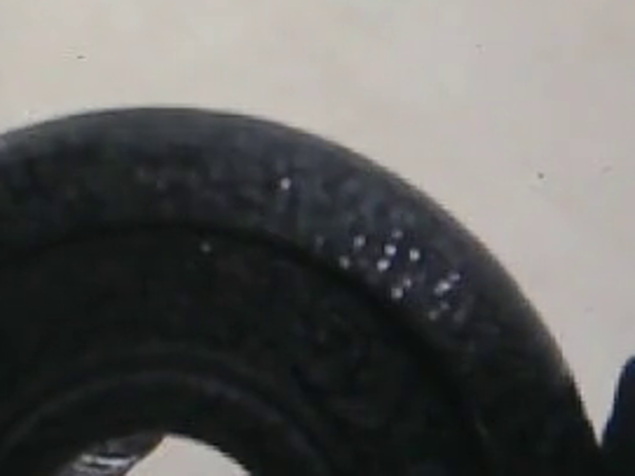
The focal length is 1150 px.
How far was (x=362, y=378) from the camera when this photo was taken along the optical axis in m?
0.101

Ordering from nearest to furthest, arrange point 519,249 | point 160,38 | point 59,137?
point 59,137 < point 519,249 < point 160,38

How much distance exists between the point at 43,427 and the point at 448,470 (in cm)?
3.5

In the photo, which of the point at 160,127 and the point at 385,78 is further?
the point at 385,78

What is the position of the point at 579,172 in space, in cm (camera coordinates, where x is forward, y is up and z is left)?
(45.5, 2.6, -9.8)

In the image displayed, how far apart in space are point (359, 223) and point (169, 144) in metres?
0.018

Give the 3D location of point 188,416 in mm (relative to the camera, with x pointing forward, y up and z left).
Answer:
(101, -15, 11)

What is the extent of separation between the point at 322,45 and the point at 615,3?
124 millimetres

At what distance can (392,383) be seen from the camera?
102mm

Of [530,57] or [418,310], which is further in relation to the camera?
[530,57]

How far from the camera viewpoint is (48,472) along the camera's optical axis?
9.8 centimetres

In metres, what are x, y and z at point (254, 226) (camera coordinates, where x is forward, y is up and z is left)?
(0.098, 0.001, 0.005)

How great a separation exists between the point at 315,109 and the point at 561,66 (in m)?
0.102

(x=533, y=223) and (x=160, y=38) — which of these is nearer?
(x=533, y=223)

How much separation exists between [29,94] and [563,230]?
0.262 metres

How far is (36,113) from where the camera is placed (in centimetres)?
54.0

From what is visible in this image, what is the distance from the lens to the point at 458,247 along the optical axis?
10.2 cm

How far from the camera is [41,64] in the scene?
22.06 inches

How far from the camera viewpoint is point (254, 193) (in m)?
0.098

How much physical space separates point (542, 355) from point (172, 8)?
1.584 feet

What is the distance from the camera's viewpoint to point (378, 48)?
516 mm

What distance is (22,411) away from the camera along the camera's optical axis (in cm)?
9.7

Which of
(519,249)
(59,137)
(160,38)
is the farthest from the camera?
(160,38)
